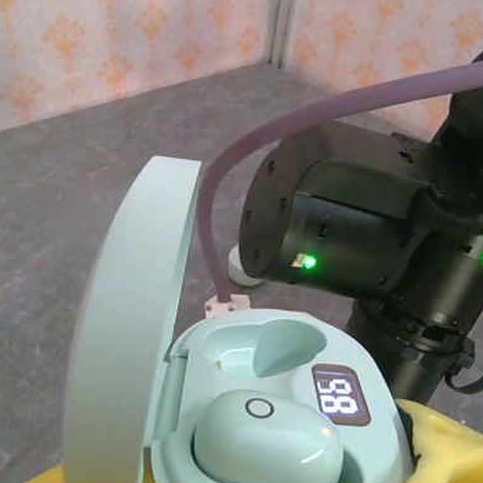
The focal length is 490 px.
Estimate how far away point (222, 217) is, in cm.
55.9
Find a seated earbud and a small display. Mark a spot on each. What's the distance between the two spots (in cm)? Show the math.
Seated earbud: pixel (264, 443), depth: about 6.4 cm
Small display: pixel (339, 393), depth: about 8.3 cm
Gap across the image: about 1.3 cm
Depth gap = 8.3 - 6.4 = 1.9 cm
Straight-line distance = sqrt(gap across the image^2 + depth gap^2) = sqrt(1.3^2 + 1.9^2) = 2.3 cm
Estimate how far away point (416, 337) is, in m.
0.23
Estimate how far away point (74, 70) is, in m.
0.68
